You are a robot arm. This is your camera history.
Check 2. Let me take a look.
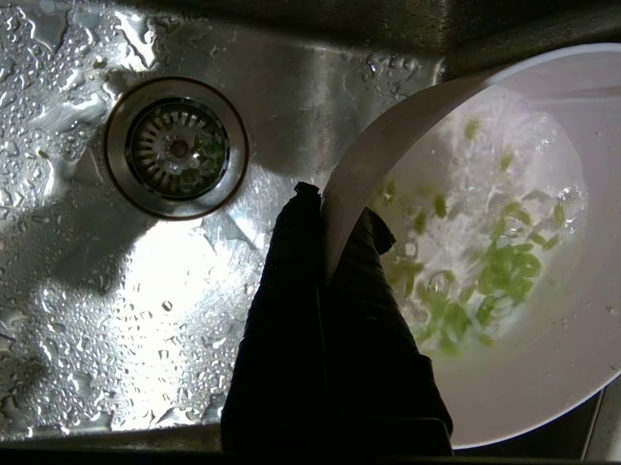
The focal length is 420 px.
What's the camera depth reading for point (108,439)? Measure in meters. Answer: 0.388
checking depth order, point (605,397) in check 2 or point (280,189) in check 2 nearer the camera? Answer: point (605,397) in check 2
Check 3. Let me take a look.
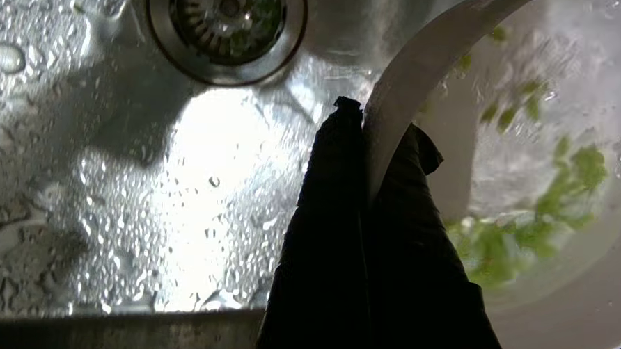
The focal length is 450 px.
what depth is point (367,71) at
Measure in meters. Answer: 0.379
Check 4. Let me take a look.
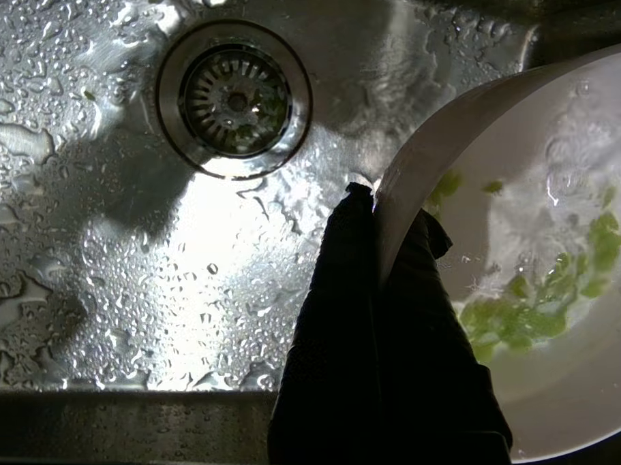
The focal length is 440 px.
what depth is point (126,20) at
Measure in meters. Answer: 0.314
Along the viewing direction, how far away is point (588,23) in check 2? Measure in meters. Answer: 0.269
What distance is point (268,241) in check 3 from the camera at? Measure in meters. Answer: 0.419
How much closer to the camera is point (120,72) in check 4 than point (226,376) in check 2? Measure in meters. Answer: 0.083
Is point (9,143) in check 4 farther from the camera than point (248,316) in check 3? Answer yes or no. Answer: No
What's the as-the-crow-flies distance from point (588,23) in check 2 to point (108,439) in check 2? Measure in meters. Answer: 0.500
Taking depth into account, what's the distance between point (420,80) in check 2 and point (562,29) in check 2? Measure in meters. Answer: 0.138
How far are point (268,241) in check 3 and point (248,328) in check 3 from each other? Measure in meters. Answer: 0.091
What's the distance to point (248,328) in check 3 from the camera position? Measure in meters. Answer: 0.439
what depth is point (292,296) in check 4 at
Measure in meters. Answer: 0.410
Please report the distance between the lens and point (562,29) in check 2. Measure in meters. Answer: 0.286
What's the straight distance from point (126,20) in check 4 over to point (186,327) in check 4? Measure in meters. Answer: 0.249
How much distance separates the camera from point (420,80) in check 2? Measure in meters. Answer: 0.411
